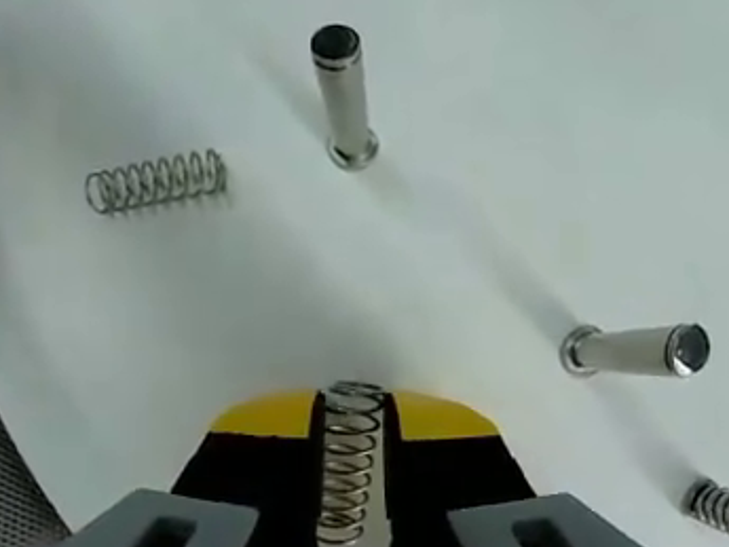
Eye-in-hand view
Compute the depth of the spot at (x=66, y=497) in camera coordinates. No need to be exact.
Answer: 13cm
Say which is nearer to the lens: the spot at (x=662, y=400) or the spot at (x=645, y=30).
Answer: the spot at (x=662, y=400)
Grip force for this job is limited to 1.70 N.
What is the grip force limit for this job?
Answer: The grip force limit is 1.70 N.
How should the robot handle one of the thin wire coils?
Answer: Grip gently to avoid crushing it
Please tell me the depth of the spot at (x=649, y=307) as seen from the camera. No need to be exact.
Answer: 13cm
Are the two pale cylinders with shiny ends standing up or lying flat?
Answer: Standing upright
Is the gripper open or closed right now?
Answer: Closed around an object
